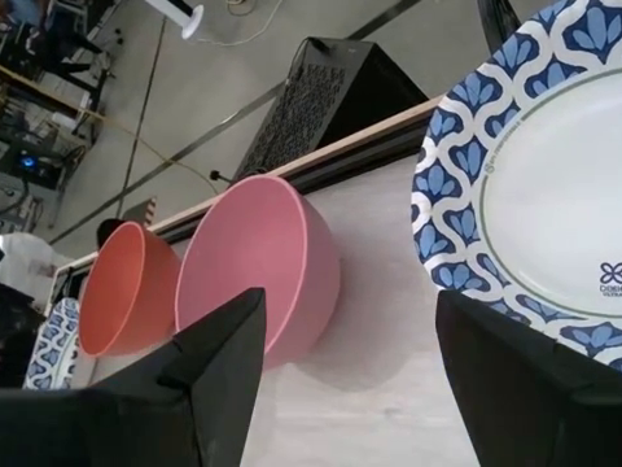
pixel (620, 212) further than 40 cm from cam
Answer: No.
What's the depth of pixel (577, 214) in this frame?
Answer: 21.6 cm.
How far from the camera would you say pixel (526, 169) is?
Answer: 24.0 cm.
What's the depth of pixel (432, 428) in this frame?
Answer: 24.0 cm.
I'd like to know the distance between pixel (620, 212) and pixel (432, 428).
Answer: 15.2 cm.
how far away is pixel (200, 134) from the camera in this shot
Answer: 277.3 cm.
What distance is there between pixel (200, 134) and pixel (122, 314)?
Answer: 243.6 cm.
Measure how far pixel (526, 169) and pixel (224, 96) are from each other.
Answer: 272.2 cm.
